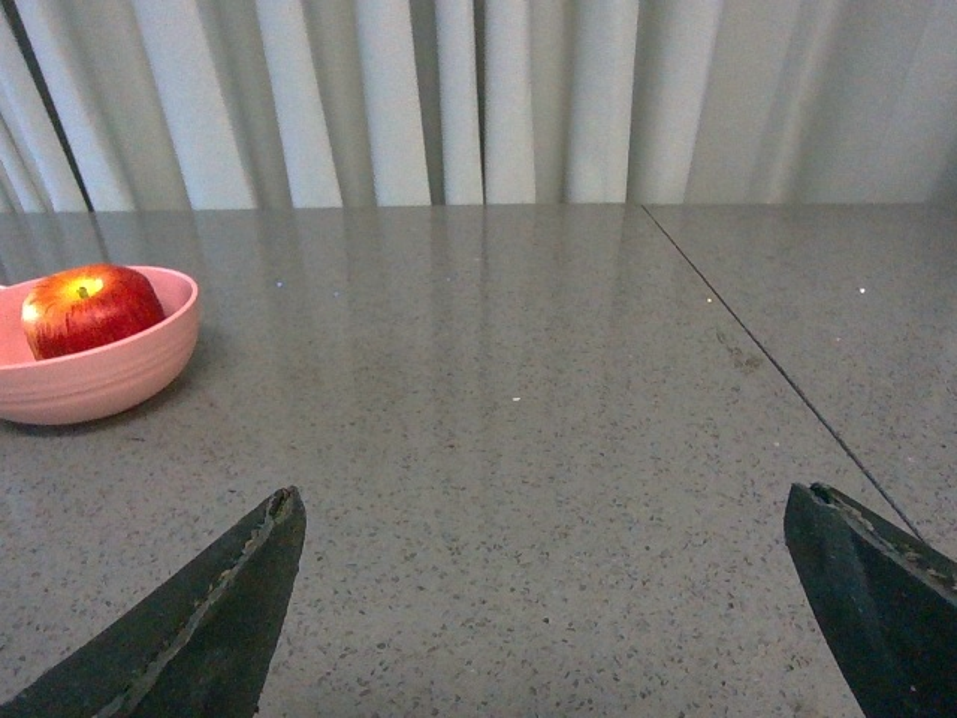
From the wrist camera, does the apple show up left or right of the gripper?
Left.

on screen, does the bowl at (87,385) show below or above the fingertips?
Above.

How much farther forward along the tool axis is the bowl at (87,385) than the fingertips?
About 6.4 inches.

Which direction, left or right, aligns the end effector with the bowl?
Left.

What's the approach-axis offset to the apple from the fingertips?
About 8.3 inches.

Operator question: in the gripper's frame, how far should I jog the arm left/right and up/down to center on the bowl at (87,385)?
Left 7.7 inches and down 3.1 inches.

